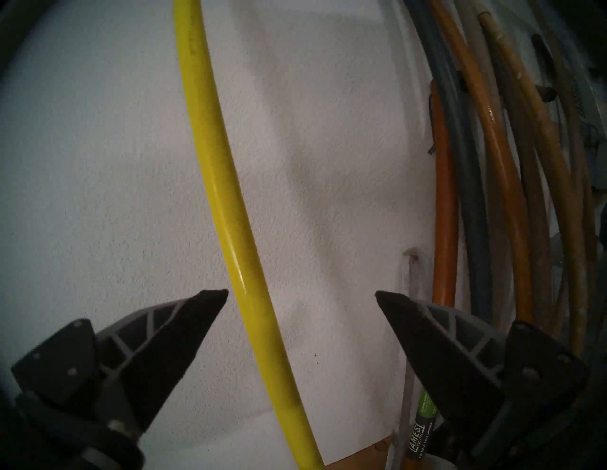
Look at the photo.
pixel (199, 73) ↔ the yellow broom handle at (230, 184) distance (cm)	8.0
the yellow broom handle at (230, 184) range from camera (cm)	14.8
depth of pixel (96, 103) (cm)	20.0
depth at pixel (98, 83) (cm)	19.5
